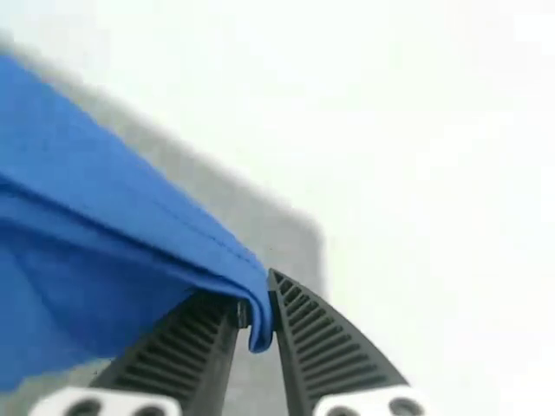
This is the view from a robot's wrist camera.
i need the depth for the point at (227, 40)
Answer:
18.0 in
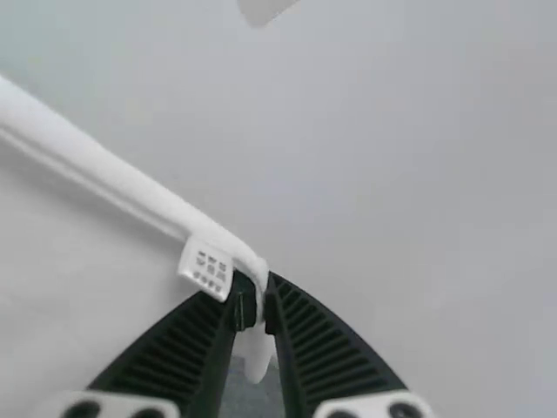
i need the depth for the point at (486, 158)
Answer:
19.0 in
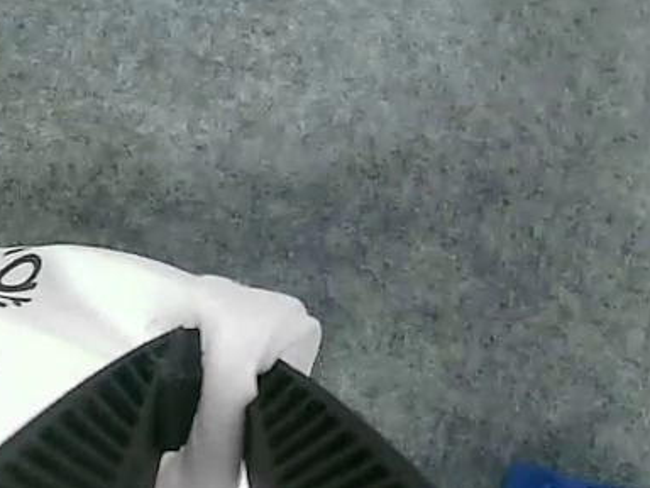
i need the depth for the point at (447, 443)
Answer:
10.6 in
